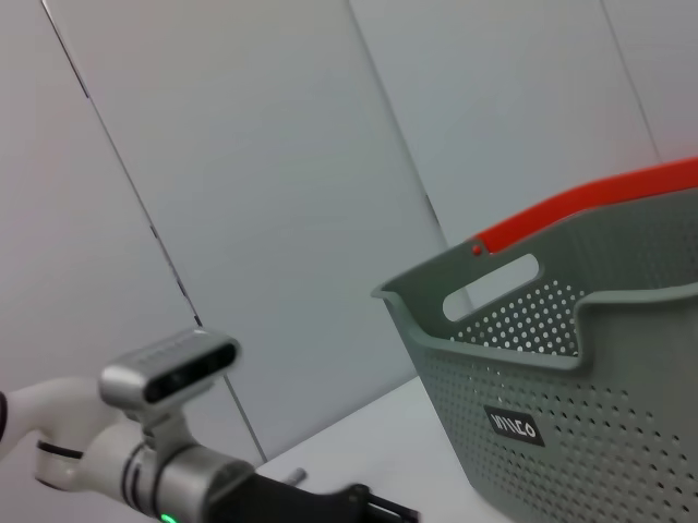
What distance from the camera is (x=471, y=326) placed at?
2.017ft

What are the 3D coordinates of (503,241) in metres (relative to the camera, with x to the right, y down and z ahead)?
(0.141, -0.021, 0.631)

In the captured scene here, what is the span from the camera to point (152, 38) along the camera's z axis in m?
0.835

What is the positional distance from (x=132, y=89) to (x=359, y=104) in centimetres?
29.6

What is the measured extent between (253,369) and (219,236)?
18.2cm

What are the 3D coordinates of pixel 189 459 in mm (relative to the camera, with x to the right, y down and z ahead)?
(-109, 129, 436)

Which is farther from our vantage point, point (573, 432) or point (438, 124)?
point (438, 124)

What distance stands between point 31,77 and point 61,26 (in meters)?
0.073

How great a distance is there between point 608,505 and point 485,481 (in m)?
0.159

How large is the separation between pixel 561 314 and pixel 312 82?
467mm

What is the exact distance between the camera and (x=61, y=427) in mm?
477

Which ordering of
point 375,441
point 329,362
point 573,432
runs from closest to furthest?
point 573,432 < point 375,441 < point 329,362

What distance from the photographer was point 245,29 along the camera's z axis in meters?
0.869

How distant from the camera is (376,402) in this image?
2.967 ft

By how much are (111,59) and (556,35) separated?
52.6 centimetres

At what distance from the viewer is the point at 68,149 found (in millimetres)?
810

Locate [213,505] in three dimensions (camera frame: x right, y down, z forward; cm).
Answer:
(-8.9, 15.1, 41.5)

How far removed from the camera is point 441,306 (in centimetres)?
60.3

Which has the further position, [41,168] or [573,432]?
[41,168]

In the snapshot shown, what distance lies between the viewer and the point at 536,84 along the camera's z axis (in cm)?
70.9

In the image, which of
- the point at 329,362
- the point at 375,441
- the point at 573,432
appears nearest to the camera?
the point at 573,432

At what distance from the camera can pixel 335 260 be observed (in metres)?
0.912

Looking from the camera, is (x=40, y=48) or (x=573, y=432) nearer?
(x=573, y=432)
